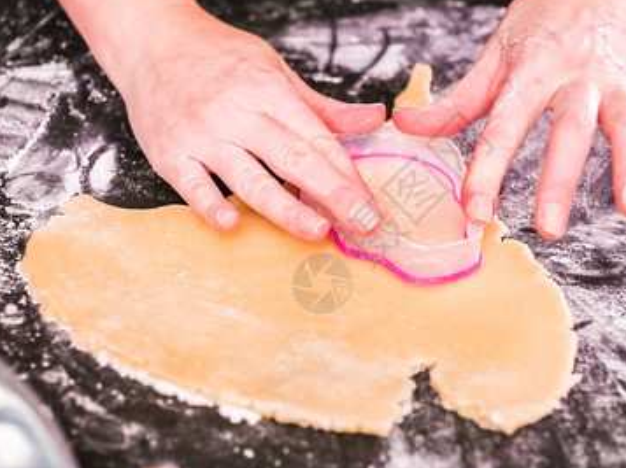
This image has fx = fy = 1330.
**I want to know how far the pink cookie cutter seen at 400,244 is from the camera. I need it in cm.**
72.1

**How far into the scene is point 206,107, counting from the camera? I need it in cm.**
76.0

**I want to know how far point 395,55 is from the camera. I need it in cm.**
92.3

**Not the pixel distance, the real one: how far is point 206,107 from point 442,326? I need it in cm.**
18.8

